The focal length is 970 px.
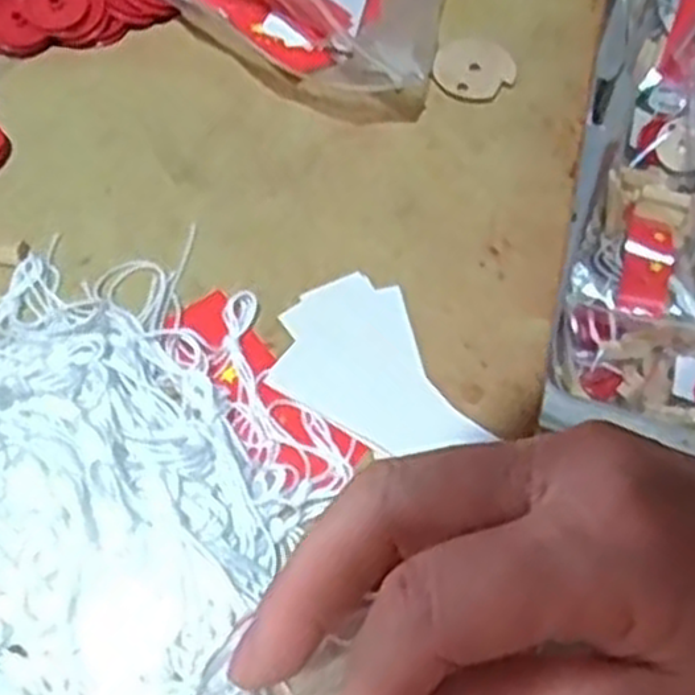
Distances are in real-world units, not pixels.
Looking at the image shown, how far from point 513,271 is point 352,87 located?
12.1cm

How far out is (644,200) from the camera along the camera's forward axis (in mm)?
582

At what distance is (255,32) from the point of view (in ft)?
1.489

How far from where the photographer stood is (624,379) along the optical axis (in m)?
0.598

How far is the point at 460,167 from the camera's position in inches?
16.75

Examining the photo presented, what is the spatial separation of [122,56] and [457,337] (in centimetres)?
21.2

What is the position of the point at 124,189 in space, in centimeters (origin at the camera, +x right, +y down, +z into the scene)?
(-9.4, -6.7, 41.4)

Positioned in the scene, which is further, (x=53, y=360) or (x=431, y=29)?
(x=431, y=29)

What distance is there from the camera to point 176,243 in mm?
400

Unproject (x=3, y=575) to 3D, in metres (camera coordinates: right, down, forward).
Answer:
(-0.103, 0.068, 0.300)

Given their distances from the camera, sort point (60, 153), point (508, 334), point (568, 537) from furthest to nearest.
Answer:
point (60, 153) > point (508, 334) > point (568, 537)

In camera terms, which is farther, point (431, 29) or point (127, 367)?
point (431, 29)

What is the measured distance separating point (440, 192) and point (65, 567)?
21.8 centimetres

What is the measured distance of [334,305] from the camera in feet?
1.274

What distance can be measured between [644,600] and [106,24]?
0.373 metres

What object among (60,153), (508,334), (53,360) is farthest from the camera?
(60,153)

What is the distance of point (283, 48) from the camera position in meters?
0.451

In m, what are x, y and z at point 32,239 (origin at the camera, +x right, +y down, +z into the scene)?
(-0.128, -0.044, 0.401)

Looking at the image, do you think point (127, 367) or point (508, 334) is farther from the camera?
point (508, 334)

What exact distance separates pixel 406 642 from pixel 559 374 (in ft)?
1.406

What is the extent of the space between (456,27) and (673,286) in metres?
0.213

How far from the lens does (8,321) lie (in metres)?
0.371

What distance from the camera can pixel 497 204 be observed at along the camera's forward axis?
41.4cm
